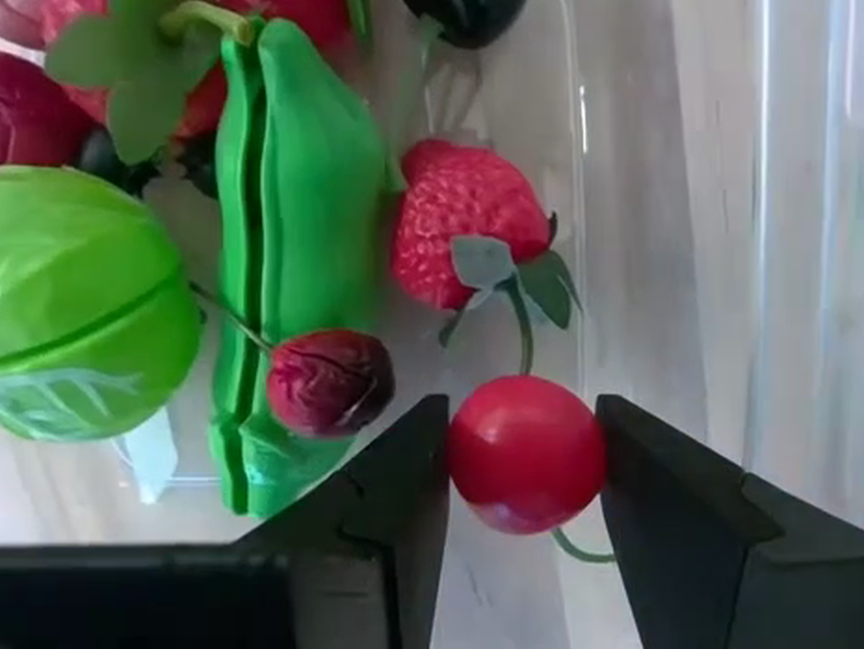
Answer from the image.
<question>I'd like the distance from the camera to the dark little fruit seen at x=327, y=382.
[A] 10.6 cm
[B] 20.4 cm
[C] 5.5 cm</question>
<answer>A</answer>
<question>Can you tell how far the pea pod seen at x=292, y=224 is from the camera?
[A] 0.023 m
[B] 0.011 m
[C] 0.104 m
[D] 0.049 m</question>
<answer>C</answer>
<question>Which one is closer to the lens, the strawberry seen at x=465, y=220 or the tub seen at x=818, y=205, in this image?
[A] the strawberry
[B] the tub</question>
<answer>A</answer>
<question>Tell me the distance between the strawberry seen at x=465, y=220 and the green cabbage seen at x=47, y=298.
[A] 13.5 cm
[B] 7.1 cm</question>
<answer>B</answer>
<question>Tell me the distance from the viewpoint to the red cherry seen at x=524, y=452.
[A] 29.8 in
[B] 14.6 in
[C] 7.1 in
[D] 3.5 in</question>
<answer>D</answer>
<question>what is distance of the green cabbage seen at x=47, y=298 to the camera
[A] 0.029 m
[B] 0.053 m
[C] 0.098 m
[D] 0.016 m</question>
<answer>C</answer>
